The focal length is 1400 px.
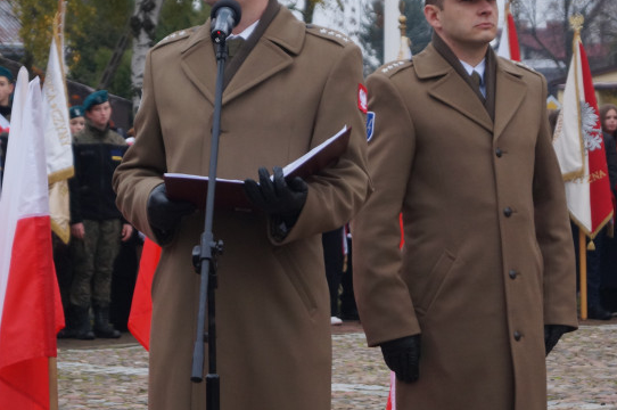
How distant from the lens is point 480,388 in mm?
4664

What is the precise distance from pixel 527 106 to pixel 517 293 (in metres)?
0.66

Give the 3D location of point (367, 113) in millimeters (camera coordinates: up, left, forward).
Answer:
(308, -197, 4709)

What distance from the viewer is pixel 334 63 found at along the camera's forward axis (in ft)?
13.5

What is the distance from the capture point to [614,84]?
162 feet

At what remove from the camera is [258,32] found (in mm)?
4111

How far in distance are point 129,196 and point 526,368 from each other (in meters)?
1.49

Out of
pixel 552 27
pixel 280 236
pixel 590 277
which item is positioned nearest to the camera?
pixel 280 236

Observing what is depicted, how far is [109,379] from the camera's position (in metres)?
10.7

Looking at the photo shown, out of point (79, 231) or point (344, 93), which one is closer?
point (344, 93)

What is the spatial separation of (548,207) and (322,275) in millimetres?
1117

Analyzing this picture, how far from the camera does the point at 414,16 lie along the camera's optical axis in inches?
2767

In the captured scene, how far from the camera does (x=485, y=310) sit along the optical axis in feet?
15.4

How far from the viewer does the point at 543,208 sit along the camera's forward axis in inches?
194

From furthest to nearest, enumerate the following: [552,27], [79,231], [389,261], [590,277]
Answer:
1. [552,27]
2. [590,277]
3. [79,231]
4. [389,261]

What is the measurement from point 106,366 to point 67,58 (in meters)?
13.5

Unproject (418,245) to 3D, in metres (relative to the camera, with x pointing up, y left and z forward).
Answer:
(-0.14, -0.37, 4.79)

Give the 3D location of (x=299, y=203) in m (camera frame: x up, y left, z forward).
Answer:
(0.00, 0.02, 3.73)

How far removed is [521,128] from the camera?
4.82 metres

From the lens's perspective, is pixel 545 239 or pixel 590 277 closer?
pixel 545 239

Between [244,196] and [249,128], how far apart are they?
1.11 ft

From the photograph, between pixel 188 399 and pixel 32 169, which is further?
pixel 32 169

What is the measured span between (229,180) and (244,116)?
0.37m
